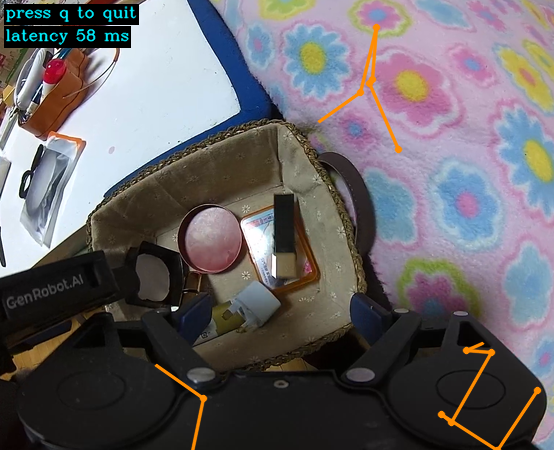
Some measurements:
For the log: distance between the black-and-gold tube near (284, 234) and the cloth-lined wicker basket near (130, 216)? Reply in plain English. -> The estimated distance from the cloth-lined wicker basket near (130, 216) to the black-and-gold tube near (284, 234) is 6.5 inches.
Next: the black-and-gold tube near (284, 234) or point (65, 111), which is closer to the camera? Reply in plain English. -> Measured from the camera, the closer of the black-and-gold tube near (284, 234) and point (65, 111) is the black-and-gold tube near (284, 234).
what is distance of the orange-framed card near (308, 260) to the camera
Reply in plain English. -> The depth at the orange-framed card near (308, 260) is 10.4 inches.
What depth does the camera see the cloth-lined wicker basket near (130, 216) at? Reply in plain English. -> Measured from the camera, the cloth-lined wicker basket near (130, 216) is 10.3 inches away.
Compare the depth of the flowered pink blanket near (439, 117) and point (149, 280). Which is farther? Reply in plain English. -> Depth comparison of the flowered pink blanket near (439, 117) and point (149, 280): the farther is point (149, 280).
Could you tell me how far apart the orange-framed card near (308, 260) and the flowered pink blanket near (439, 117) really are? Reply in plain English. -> The orange-framed card near (308, 260) and the flowered pink blanket near (439, 117) are 6.9 inches apart.
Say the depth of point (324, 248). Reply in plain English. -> Point (324, 248) appears at a camera distance of 9.3 inches.
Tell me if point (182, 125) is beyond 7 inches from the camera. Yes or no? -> Yes
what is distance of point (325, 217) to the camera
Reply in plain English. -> The camera sees point (325, 217) at a depth of 8.3 inches.
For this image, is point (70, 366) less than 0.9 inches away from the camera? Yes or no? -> No
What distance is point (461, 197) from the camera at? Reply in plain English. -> The depth of point (461, 197) is 5.5 inches.
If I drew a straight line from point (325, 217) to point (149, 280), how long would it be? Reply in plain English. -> The real-world distance between point (325, 217) and point (149, 280) is approximately 7.3 inches.
